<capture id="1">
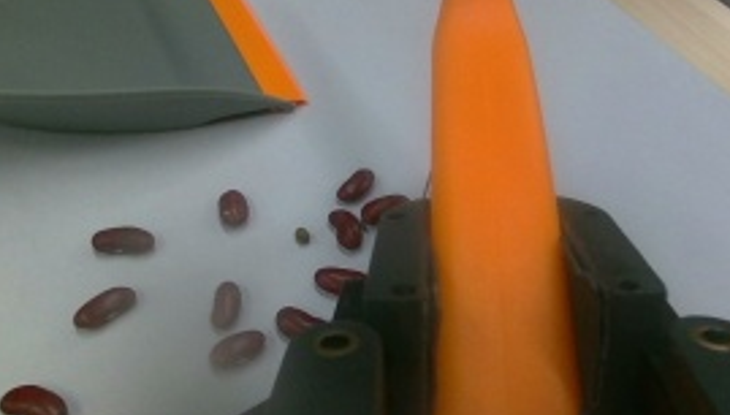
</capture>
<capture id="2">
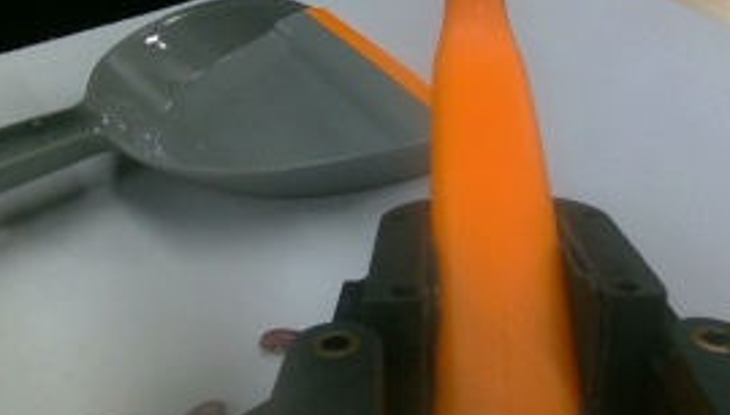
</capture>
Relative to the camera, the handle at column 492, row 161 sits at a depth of 9.0 centimetres.
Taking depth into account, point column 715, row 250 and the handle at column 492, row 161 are 16.3 centimetres apart.
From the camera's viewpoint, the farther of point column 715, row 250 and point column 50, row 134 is point column 50, row 134.
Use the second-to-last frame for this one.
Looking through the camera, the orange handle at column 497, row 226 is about 8.4 centimetres away.
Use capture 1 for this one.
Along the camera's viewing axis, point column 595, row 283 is 7.3 centimetres out.
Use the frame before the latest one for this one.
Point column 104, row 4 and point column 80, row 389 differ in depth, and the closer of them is point column 80, row 389.
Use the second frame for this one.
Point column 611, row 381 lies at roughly 7.2 centimetres from the camera.
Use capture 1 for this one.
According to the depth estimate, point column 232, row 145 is 21.9 centimetres from the camera.
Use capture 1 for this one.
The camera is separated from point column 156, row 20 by 25.9 centimetres.
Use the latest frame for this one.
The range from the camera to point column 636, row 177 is 24.1 centimetres.
